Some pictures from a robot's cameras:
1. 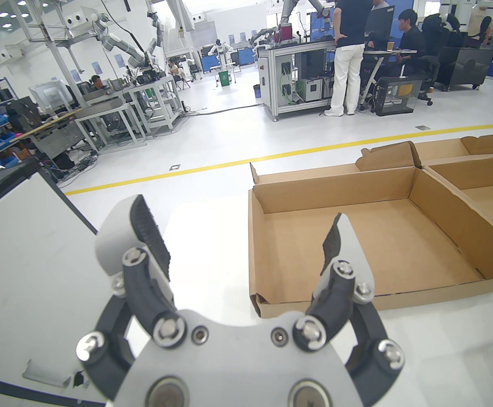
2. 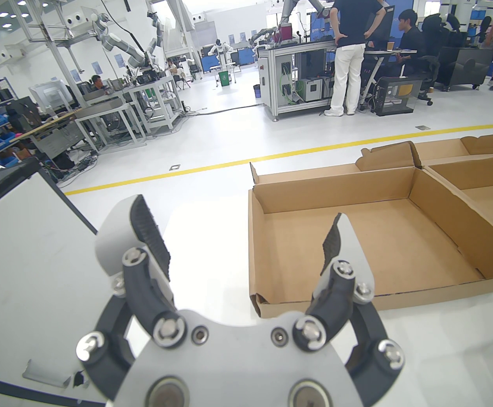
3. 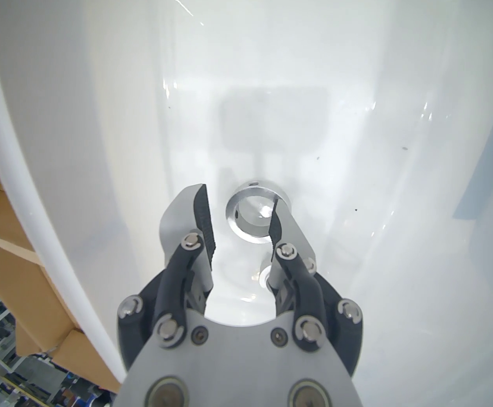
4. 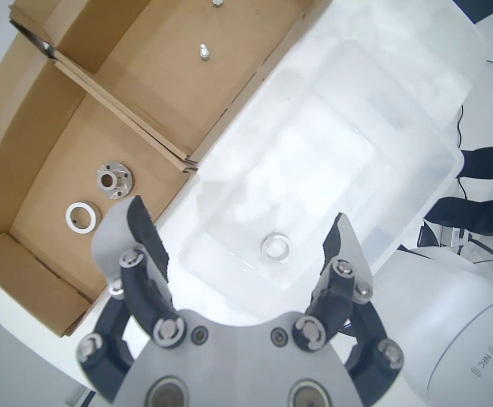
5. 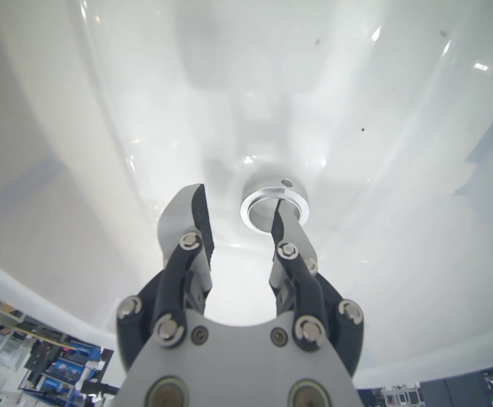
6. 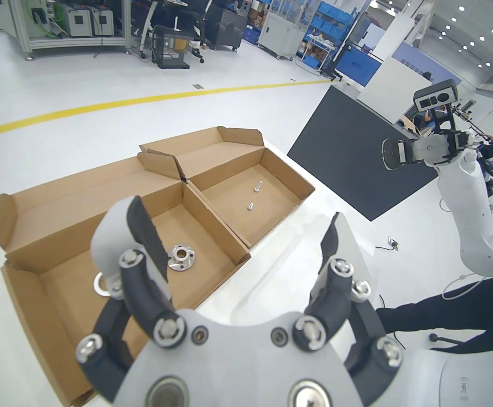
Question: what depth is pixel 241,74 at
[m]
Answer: Roughly 3.4 m.

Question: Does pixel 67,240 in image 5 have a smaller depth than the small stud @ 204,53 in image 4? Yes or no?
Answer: Yes.

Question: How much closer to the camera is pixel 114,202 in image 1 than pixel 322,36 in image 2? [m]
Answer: 0.7 m.

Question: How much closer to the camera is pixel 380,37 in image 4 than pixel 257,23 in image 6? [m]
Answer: 4.5 m.

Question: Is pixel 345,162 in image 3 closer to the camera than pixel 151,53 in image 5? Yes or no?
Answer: No.

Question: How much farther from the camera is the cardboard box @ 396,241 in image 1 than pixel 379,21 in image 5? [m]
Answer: 0.2 m.

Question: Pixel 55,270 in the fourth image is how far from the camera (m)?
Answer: Roughly 0.3 m.

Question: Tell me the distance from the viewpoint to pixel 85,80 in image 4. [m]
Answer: Roughly 0.2 m.

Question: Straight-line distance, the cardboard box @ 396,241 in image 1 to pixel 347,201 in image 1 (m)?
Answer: Roughly 0.1 m.

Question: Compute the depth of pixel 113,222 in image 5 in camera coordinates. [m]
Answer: Roughly 0.2 m.

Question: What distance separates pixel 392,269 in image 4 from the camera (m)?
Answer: Roughly 0.3 m.

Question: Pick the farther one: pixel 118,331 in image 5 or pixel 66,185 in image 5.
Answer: Pixel 66,185 in image 5.

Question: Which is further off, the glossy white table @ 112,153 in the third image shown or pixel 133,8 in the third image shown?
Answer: The glossy white table @ 112,153 in the third image shown.

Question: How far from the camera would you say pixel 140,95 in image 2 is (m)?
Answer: Roughly 3.2 m.

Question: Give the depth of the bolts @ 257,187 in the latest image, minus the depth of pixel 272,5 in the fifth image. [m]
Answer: 0.5 m.

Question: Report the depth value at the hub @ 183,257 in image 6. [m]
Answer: Roughly 0.4 m.

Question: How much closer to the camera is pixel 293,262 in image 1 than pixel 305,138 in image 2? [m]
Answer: 2.0 m.

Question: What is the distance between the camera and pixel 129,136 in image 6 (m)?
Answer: Roughly 1.5 m.

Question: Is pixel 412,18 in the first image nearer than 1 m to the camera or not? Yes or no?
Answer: No.

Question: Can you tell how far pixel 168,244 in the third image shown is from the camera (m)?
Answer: Roughly 0.1 m.

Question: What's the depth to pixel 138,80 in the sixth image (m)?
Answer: Roughly 2.1 m.

